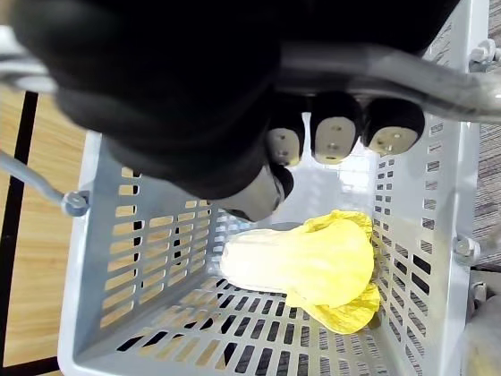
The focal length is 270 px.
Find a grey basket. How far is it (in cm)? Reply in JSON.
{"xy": [152, 308], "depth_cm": 26.9}
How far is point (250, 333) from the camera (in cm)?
25.4
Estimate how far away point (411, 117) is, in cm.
8.1
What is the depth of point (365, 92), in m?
0.079
